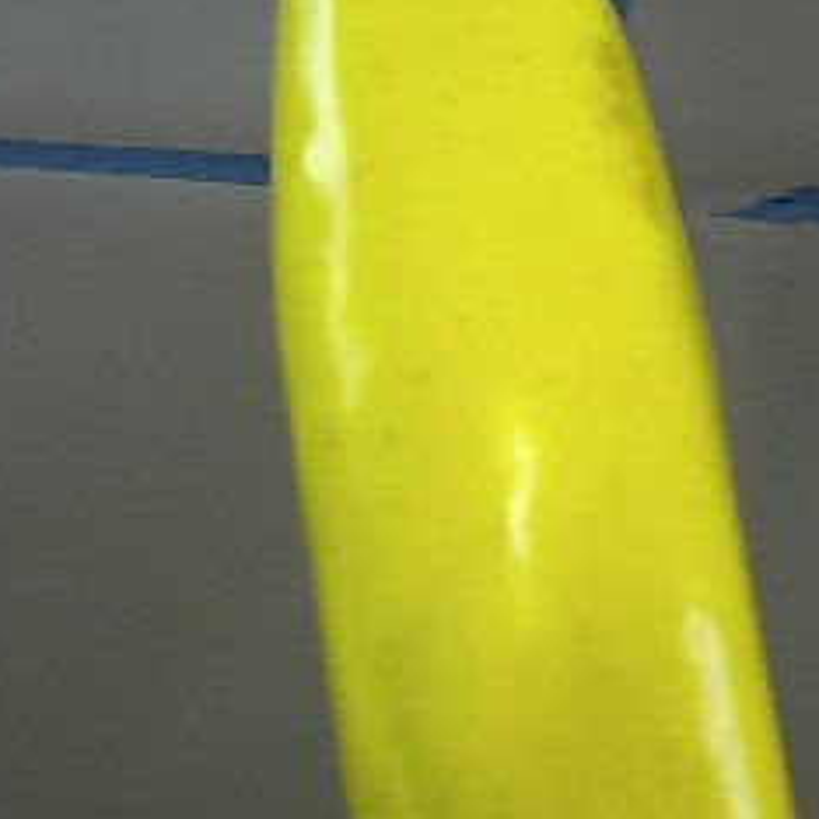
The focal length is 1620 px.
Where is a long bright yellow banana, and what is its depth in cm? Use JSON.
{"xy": [565, 761], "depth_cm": 11.9}
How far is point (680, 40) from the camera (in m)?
0.449
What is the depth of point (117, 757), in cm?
50.5
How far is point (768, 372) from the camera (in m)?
0.417
